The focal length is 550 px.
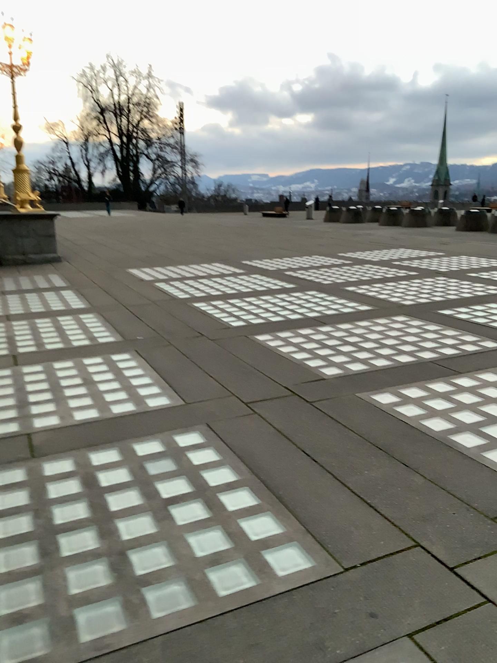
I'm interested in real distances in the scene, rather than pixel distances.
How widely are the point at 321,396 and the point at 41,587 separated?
2569 mm

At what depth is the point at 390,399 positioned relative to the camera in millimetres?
4234

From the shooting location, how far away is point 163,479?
3107 millimetres

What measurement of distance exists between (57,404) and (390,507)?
2.61m

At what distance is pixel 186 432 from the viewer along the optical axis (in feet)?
12.2

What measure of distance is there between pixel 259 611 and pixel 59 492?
1356mm

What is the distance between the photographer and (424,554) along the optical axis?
2406 mm

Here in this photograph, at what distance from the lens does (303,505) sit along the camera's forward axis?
2.81 m

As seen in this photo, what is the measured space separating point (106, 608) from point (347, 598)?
0.95 metres

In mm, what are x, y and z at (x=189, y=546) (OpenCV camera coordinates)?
(-267, 1016, 2529)

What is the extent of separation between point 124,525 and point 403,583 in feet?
4.27

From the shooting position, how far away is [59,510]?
279 cm

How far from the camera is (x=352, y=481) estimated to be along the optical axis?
3.03 meters

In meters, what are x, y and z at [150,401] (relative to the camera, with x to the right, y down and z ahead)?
(-0.75, 0.60, 4.27)

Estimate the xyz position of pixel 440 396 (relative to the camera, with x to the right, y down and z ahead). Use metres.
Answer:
(1.49, 0.56, 4.27)

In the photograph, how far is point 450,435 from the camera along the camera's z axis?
3604mm

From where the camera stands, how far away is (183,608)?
2.14 meters

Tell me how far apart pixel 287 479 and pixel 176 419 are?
1.14m
